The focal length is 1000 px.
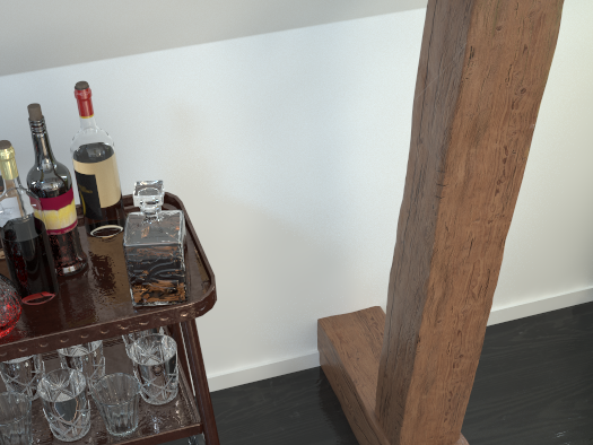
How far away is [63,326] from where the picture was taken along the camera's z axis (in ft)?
5.62

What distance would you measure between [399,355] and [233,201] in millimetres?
551

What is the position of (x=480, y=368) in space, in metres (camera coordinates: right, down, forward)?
(0.49, 0.39, 2.64)

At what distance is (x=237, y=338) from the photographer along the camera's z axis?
2536mm

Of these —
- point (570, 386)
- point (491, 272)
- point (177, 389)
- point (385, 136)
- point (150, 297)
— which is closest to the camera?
point (150, 297)

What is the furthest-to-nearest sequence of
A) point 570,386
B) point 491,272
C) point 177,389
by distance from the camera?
1. point 570,386
2. point 177,389
3. point 491,272

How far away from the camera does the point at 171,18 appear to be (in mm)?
1951

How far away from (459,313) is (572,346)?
0.92 meters

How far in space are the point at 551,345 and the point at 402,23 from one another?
1.02 meters

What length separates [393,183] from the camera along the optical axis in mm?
2432

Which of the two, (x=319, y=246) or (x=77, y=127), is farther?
(x=319, y=246)

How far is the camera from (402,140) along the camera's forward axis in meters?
2.38

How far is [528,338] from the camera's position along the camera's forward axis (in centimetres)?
273

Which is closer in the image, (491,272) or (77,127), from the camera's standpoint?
(491,272)

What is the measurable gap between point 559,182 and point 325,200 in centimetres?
64

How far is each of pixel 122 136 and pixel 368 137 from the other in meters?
0.57

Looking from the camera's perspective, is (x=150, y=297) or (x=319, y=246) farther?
(x=319, y=246)

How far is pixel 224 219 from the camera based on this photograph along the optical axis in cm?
233

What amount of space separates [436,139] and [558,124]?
0.95 metres

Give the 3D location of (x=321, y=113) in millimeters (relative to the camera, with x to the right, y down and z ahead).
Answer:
(55, -243, 2265)

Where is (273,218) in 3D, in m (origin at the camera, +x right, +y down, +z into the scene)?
(-0.05, -0.01, 2.38)

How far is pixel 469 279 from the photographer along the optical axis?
185 cm

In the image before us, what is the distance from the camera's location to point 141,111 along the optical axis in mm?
2125
